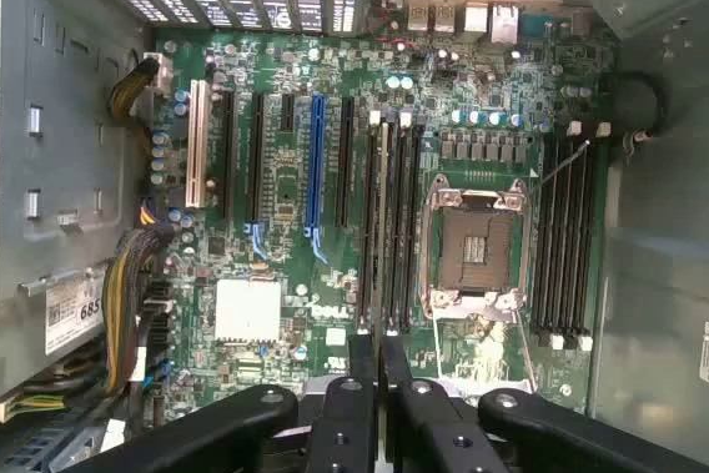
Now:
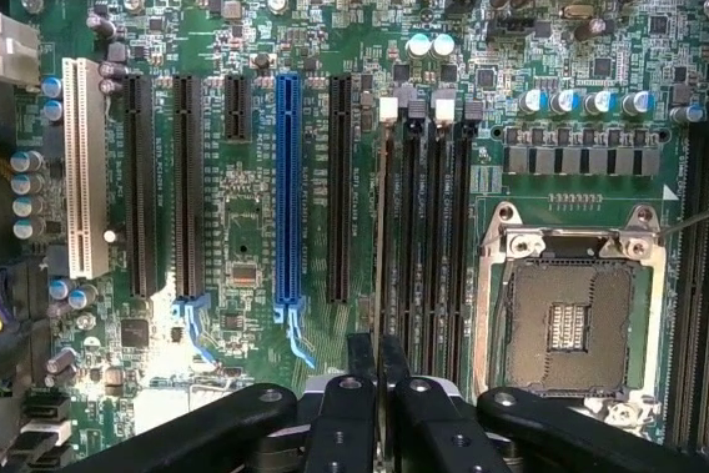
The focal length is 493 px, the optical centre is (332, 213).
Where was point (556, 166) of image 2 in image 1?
[468, 154]
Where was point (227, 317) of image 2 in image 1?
[274, 237]
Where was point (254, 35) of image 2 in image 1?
[299, 72]
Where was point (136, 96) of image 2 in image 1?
[231, 103]
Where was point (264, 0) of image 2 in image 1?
[305, 52]
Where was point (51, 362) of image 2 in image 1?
[168, 259]
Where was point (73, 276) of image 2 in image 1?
[187, 205]
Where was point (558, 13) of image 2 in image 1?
[472, 68]
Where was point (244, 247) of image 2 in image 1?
[286, 195]
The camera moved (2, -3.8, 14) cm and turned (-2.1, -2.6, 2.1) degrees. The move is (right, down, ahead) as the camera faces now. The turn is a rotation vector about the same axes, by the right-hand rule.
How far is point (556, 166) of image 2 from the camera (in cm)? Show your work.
Match in image 1: (468, 154)
Lens distortion: small
Without the rotation = (468, 154) rotated by (2.1, 2.6, -2.1) degrees = (491, 129)
Parallax in x = 491 - 556 = -65 px
Pixels from centre = 491 - 332 = 159 px
Depth = (focal length × move right - pixels from centre × move ahead) / parallax = (493 × 2 - 159 × 14) / (-65) = (986 - 2226) / (-65) = -1240 / (-65) = 19.1 cm
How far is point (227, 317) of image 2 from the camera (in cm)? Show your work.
Match in image 1: (274, 237)
Lens distortion: small
Without the rotation = (274, 237) rotated by (2.1, 2.6, -2.1) degrees = (297, 221)
Parallax in y = 221 - 317 = -96 px
Pixels from centre = 221 - 213 = 8 px
Depth = (focal length × move down - pixels from centre × move ahead) / parallax = (493 × (-3.8) - 8 × 14) / (-96) = (-1873.4 - 112) / (-96) = -1985.4 / (-96) = 20.7 cm
